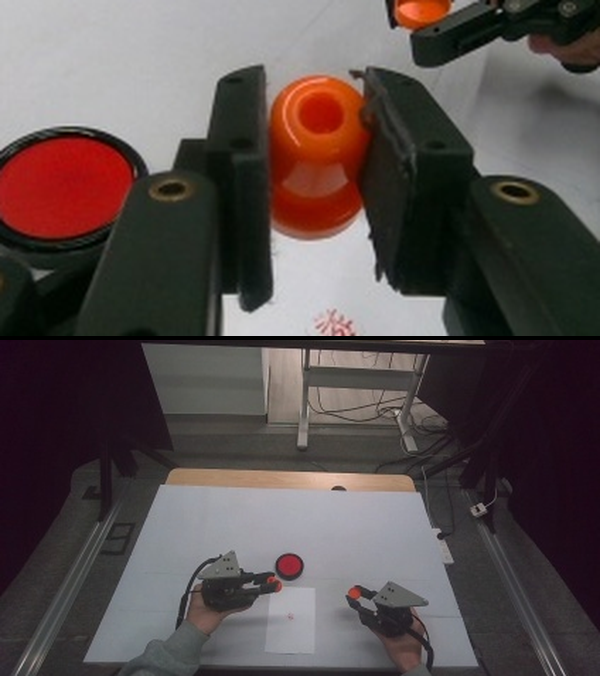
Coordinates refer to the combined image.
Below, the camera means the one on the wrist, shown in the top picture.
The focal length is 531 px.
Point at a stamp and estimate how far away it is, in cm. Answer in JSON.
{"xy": [318, 157], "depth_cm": 9.9}
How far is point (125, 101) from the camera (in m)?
0.278
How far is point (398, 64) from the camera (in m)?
0.344
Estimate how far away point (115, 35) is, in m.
0.317
